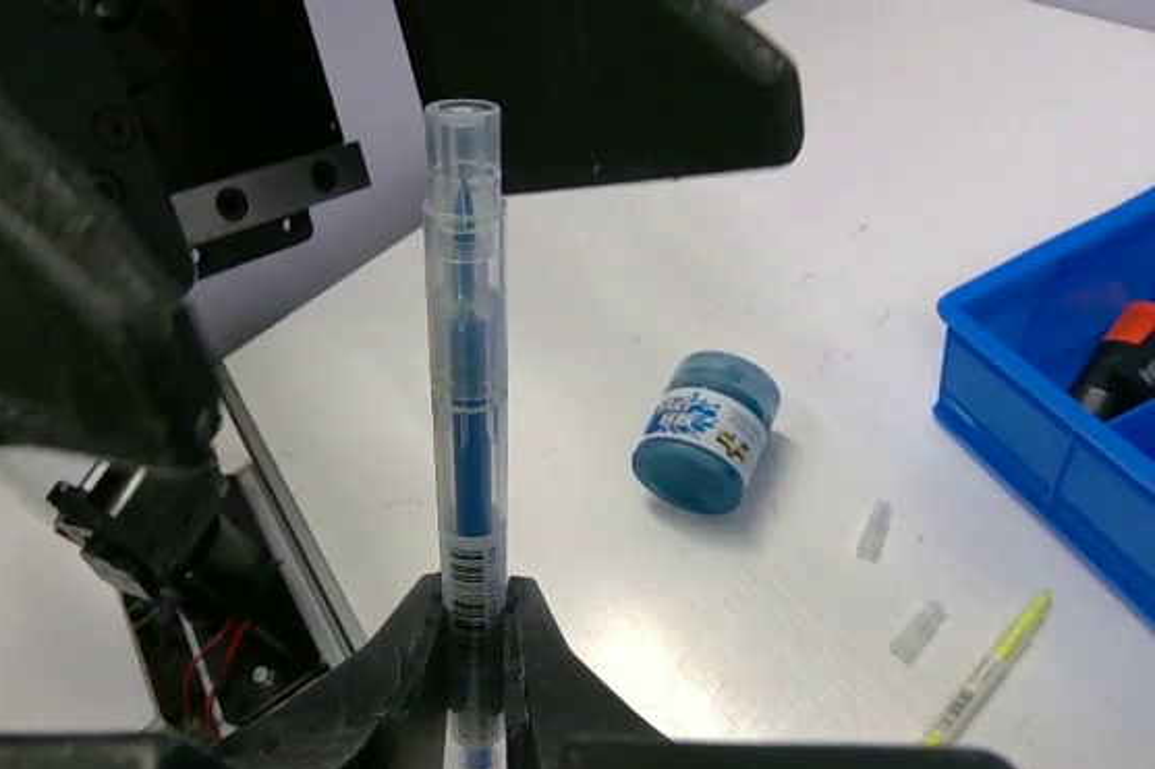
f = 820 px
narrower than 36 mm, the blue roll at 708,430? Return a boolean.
False
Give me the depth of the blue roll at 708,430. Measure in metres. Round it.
0.43 m.
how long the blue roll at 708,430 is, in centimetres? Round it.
9 cm.
